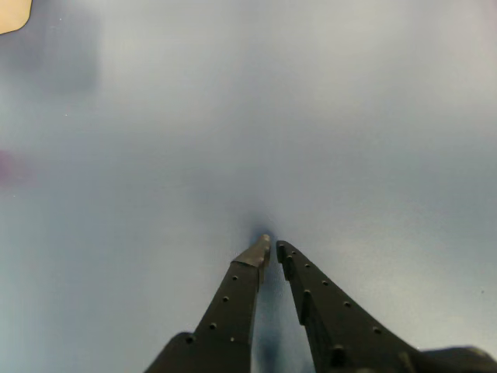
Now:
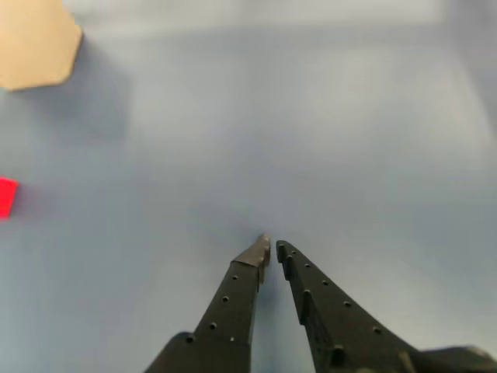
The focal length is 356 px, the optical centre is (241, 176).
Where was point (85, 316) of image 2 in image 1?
out of view
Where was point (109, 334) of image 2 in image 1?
out of view
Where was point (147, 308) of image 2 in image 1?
out of view
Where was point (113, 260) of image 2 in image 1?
[40, 358]
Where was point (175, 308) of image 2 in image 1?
out of view
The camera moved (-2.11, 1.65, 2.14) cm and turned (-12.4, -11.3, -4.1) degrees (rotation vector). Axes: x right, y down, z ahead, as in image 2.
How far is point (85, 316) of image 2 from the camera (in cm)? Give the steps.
Same point in image 1: out of view, so can't triangulate
Depth by eye ≈ 15.1 cm
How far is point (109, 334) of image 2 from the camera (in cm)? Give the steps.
Same point in image 1: out of view, so can't triangulate
Depth by eye ≈ 14.8 cm
